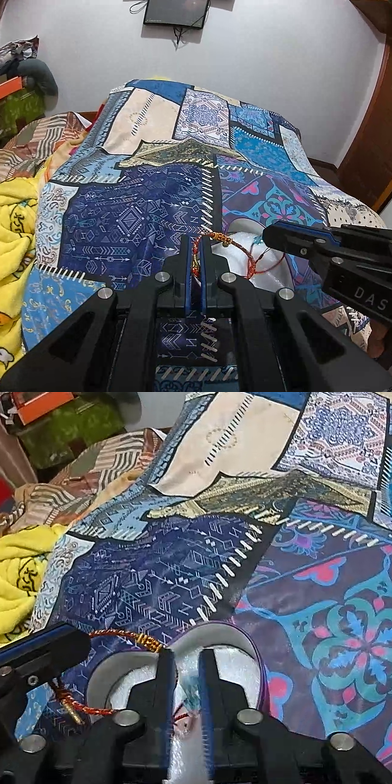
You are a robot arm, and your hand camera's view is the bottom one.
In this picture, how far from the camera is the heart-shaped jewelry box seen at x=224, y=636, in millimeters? 167 millimeters.
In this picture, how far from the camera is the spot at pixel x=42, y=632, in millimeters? 139 millimeters.
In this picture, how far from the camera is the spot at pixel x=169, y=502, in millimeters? 378 millimeters.
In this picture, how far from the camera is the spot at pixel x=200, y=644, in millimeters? 171 millimeters.
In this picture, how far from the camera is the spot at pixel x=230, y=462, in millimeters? 453 millimeters.
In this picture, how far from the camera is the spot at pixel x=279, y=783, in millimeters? 54 millimeters.
